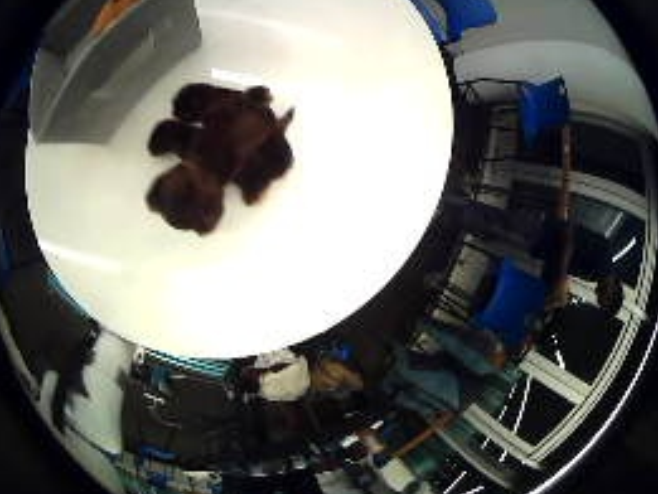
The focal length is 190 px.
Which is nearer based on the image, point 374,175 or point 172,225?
point 172,225

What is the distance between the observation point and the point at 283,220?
0.31 meters

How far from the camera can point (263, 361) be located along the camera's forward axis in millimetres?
1101

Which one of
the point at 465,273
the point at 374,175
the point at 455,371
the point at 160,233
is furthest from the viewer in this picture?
the point at 465,273

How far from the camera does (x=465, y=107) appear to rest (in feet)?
4.70

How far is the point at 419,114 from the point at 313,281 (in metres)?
0.44

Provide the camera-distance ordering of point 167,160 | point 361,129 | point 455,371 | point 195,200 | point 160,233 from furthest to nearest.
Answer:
point 455,371 → point 361,129 → point 160,233 → point 167,160 → point 195,200

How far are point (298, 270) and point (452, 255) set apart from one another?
7.103ft

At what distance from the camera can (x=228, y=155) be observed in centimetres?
18.3

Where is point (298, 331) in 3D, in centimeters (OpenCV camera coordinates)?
(-6.7, 19.0, 41.1)

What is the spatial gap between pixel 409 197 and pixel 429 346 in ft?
8.88

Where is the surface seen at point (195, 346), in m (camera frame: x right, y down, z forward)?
(-0.274, 0.215, 0.322)

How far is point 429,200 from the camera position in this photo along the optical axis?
441mm

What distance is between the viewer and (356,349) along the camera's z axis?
179.2 cm

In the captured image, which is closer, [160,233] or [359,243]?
[160,233]

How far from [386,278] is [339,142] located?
0.33 m

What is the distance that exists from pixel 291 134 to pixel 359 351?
6.670ft

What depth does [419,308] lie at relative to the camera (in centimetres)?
203.9

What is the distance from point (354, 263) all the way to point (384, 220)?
0.368 ft

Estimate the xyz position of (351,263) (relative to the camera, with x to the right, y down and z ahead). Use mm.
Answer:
(48, 35, 400)

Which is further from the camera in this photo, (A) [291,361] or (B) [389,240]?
(A) [291,361]

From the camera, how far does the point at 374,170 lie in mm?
345

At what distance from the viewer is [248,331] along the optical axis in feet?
1.18
